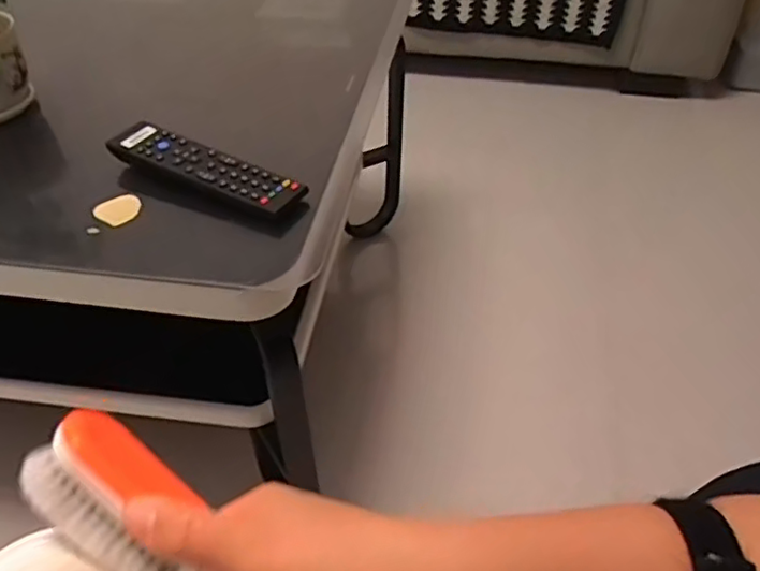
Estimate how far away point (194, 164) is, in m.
0.60
